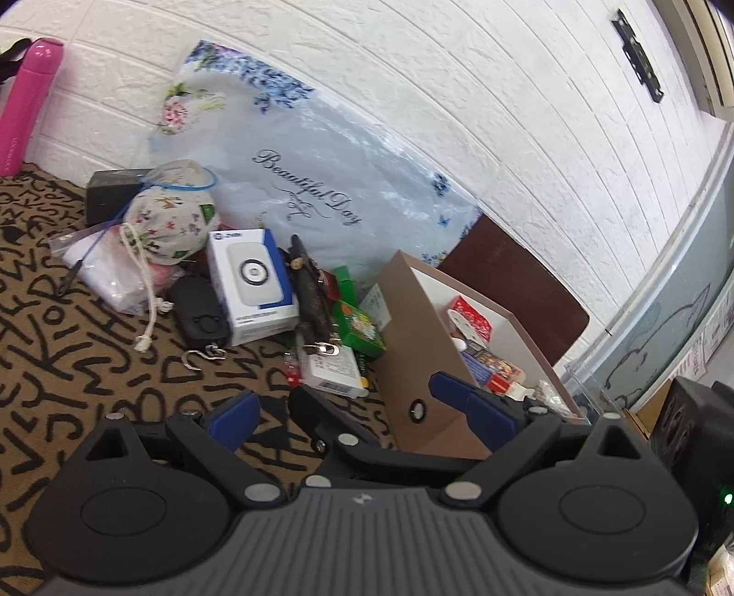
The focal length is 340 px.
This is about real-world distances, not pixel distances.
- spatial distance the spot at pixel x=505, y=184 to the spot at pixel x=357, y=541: 0.590 metres.
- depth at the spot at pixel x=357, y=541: 0.047 metres.
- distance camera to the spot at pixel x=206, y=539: 0.043 metres.
